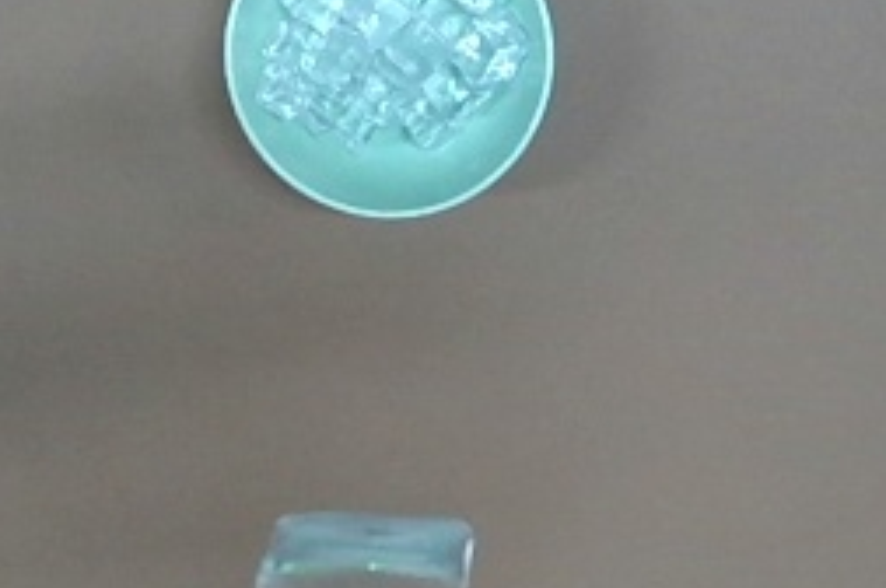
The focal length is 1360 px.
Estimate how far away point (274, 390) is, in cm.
63.7
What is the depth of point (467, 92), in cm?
57.8
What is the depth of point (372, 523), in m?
0.17
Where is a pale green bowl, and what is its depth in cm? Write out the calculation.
Position in the image: (393, 183)
Edges: (225, 56), (551, 56)
Size in the image = 551 - 225 = 326 px
True size: about 13.4 cm
Distance = focal length * true size / size in the image = 1360 * 13.4 / 326 = 55.9 cm
